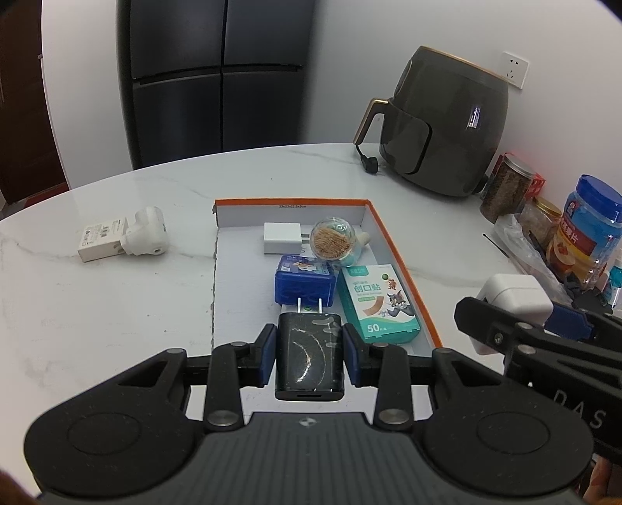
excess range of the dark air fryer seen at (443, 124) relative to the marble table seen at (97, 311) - 160 mm.
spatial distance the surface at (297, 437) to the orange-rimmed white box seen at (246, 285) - 295 mm.
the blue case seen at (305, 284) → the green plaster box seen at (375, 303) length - 85 mm.
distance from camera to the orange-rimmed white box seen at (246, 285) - 340 mm.
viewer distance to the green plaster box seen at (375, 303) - 307 mm.
